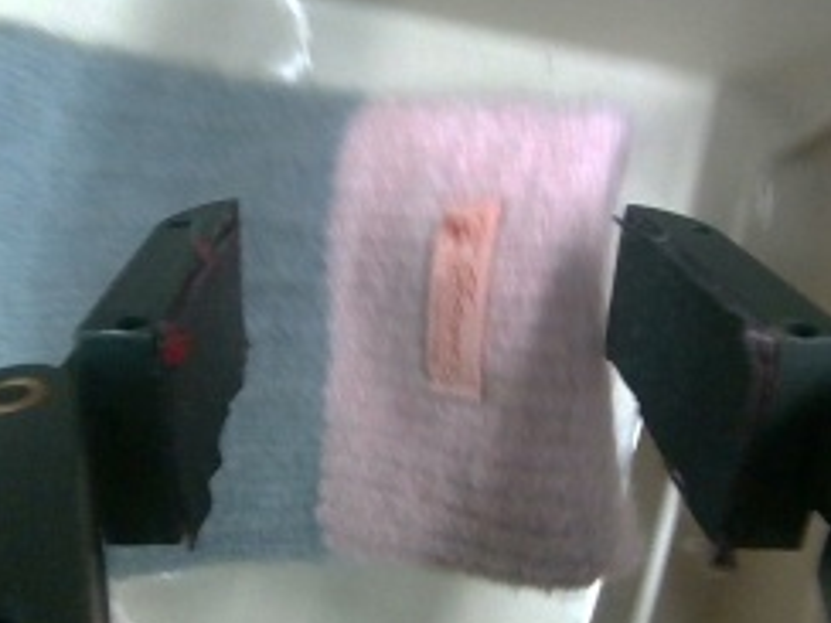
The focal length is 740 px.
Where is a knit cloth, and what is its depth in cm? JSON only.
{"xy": [468, 481], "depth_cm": 12.7}
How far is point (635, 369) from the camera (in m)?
0.096
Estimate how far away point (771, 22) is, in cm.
13.2
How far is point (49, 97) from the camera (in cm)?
16.0
